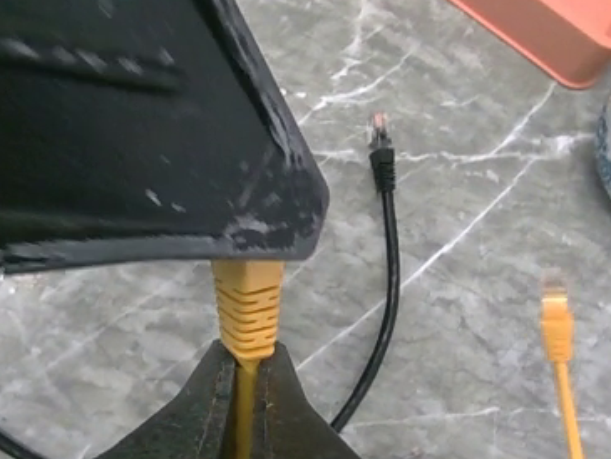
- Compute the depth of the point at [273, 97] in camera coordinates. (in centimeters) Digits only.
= 9.2
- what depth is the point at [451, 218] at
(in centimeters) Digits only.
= 38.0
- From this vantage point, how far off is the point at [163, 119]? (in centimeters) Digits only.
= 8.3
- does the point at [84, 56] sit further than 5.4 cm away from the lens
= Yes
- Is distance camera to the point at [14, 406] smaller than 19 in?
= Yes
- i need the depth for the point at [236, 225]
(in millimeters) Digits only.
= 96
